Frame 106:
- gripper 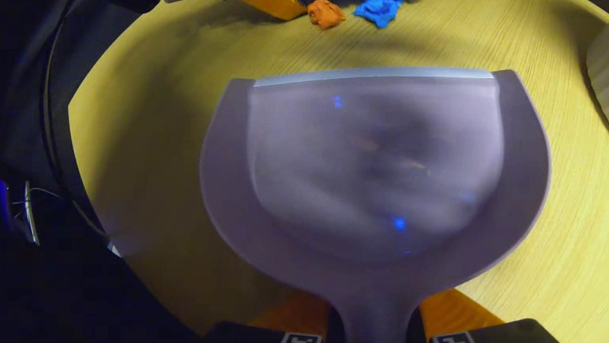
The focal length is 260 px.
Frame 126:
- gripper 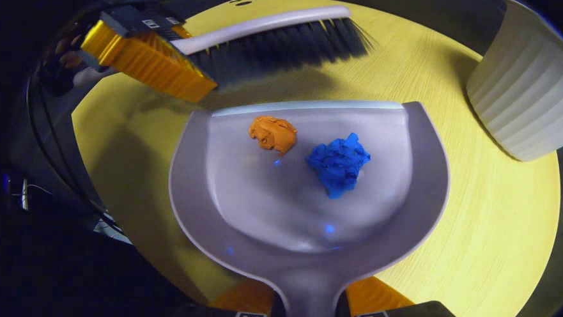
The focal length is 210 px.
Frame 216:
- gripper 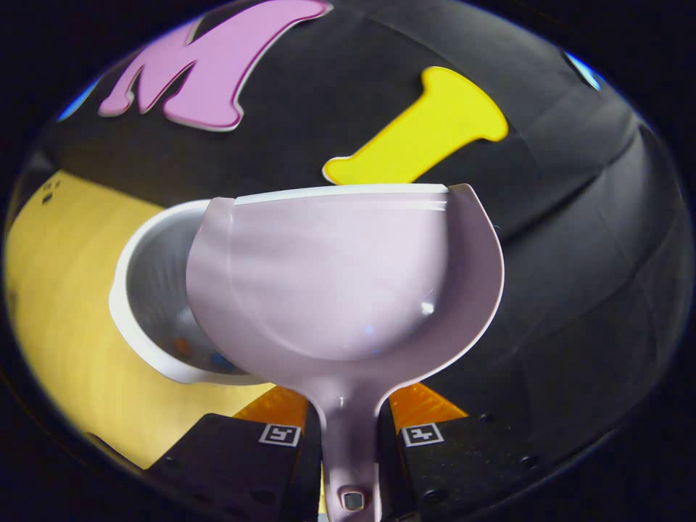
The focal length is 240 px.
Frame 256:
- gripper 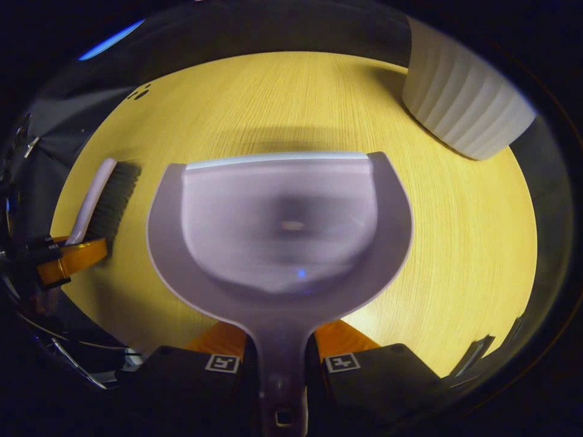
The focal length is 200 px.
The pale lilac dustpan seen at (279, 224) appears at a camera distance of 0.158 m.
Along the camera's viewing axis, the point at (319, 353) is 0.071 m out.
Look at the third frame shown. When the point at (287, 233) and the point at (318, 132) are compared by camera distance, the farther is the point at (318, 132).
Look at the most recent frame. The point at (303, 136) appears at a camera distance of 0.231 m.
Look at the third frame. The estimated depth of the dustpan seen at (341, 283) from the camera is 0.161 m.
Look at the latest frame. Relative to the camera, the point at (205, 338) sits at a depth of 0.081 m.
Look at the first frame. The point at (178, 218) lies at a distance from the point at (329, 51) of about 0.223 m.
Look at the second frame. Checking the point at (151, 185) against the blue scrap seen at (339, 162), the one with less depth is the blue scrap seen at (339, 162).
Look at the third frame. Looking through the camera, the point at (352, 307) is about 0.157 m away.
